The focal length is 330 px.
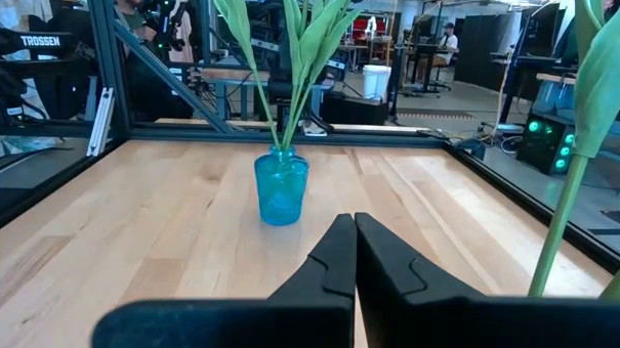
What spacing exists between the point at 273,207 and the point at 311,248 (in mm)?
74

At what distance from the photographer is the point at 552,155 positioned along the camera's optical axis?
2.84 metres

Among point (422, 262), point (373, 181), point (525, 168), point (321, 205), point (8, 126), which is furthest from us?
point (525, 168)

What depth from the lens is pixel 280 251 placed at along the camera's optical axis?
38.2 cm

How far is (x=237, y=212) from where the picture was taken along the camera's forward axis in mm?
455

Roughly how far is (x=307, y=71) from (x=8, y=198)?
1.441ft

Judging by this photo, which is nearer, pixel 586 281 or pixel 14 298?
pixel 14 298

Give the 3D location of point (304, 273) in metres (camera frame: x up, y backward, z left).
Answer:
(-0.020, -0.066, 0.001)

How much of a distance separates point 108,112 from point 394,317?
28.77 inches

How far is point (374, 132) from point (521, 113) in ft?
12.54

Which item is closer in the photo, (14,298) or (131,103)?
(14,298)

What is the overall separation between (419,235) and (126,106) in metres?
0.62

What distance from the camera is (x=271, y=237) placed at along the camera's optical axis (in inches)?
16.01

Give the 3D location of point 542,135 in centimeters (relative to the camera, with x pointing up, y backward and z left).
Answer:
(35.0, -296.2, -212.3)

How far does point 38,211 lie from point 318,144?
1.631 ft

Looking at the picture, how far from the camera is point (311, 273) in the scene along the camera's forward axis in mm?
65

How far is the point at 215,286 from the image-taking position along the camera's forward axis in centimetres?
32.6

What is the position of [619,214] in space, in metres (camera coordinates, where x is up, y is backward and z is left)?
(-0.282, -2.251, -2.154)

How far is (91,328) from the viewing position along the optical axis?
0.27 meters

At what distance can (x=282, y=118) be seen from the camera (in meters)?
0.70

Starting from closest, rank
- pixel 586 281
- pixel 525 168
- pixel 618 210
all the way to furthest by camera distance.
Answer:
pixel 586 281
pixel 618 210
pixel 525 168

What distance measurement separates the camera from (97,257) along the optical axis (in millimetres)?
353

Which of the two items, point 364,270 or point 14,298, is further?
point 14,298
